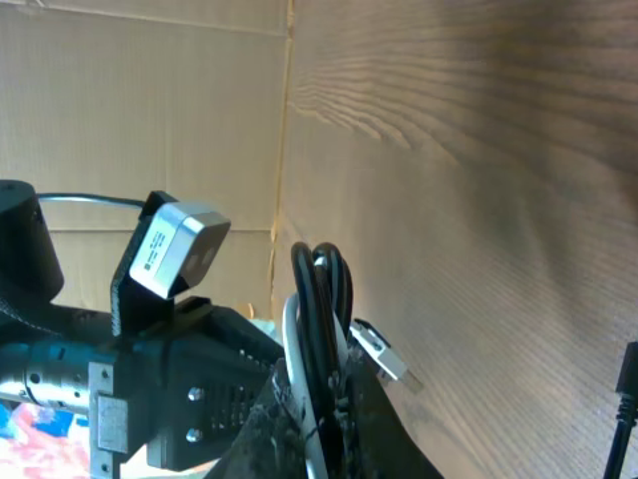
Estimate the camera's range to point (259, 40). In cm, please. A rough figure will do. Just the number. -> 77
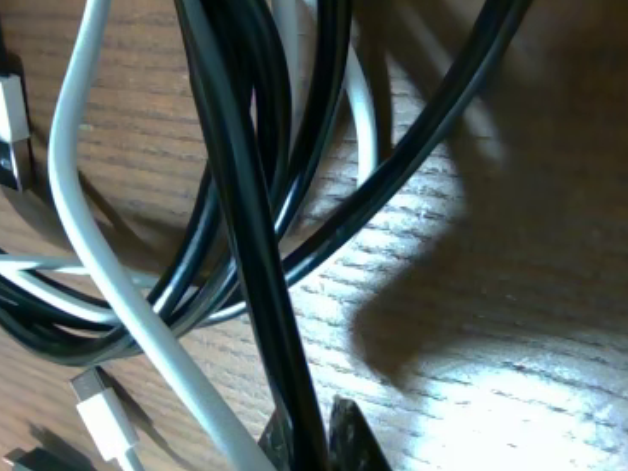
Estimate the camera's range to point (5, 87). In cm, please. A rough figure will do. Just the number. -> 11
